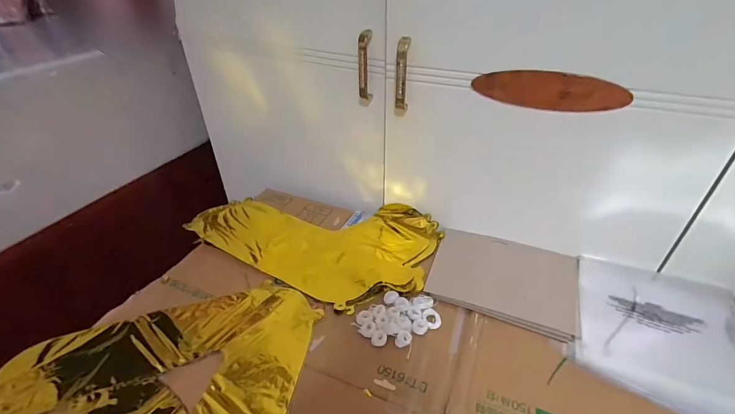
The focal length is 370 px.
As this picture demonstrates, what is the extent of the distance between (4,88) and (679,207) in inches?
43.46

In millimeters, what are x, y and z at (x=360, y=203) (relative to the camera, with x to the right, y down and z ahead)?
(-13, -7, 751)

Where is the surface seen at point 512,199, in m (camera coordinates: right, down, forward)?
(0.273, -0.013, 0.696)

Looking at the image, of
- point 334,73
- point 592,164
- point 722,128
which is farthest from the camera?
point 334,73

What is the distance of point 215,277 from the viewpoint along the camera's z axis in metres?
0.601

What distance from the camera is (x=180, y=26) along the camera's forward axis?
76.5 cm

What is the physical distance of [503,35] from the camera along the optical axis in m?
0.700

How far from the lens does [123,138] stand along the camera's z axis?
0.952 metres

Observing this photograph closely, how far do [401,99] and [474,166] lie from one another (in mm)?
239

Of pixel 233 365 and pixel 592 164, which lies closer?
pixel 233 365

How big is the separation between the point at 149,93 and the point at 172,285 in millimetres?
680

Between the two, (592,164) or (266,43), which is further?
(266,43)

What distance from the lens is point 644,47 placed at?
56.1cm

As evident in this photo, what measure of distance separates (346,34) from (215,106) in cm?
33.7

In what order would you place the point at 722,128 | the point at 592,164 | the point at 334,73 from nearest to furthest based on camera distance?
1. the point at 722,128
2. the point at 592,164
3. the point at 334,73

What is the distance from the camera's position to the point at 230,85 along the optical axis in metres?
0.776

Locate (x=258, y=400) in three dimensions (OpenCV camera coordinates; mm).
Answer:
(-127, 226, 435)

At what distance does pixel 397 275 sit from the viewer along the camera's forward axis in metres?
0.583

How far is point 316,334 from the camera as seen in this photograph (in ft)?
1.662

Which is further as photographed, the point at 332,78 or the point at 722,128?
the point at 332,78

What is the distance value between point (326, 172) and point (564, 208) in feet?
1.495

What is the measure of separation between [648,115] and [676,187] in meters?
0.111

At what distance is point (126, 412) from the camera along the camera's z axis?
1.412 feet
